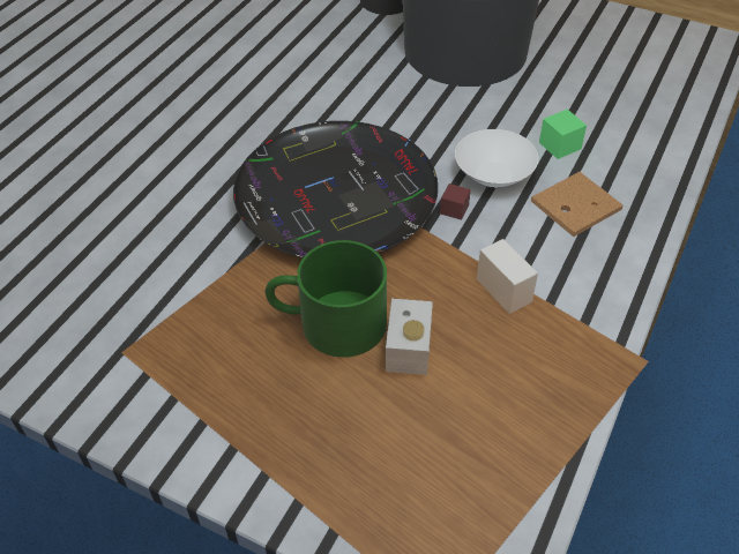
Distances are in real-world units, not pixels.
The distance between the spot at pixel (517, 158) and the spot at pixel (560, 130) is 64 mm.
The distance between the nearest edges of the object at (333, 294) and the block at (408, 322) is 5 mm.
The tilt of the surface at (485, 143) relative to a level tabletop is 48°.
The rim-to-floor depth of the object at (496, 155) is 32 mm.
